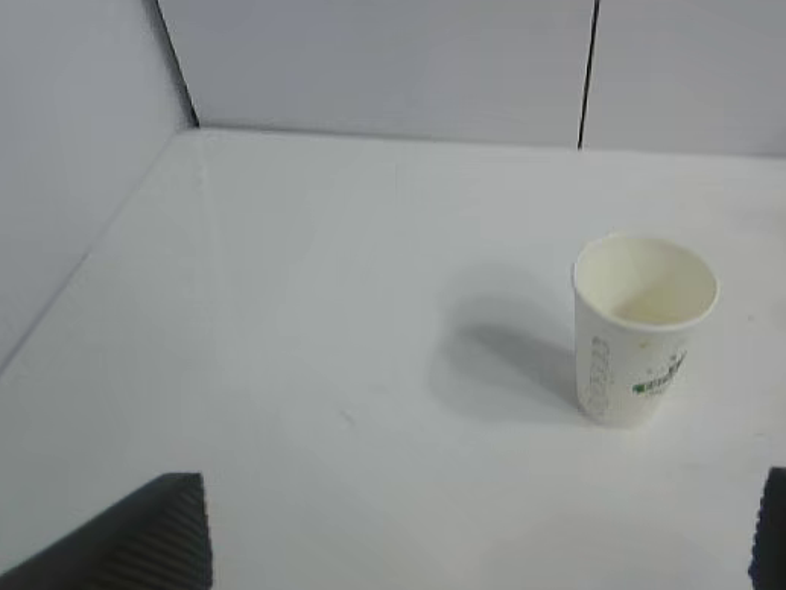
Query: What is the maximum extent of the cup at (643, 291)? In inches, please.
Result: 4.7
Query: Width of the cup at (643, 291) please. In inches, please.
Result: 2.8
Query: What's the distance to the cup at (643, 291) from the camera position? In inches, please.
Result: 20.0
